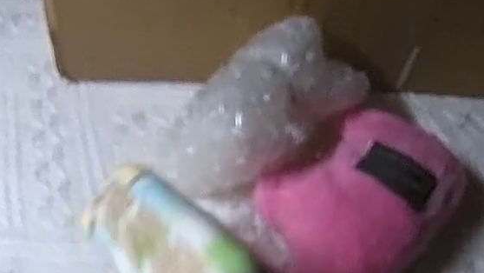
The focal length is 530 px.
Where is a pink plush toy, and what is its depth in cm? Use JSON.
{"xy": [352, 215], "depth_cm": 15.2}
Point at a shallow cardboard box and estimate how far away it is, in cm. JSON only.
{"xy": [135, 7], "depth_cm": 17.9}
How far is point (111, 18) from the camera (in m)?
0.184
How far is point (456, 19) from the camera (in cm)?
18.4
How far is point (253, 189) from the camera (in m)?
0.169
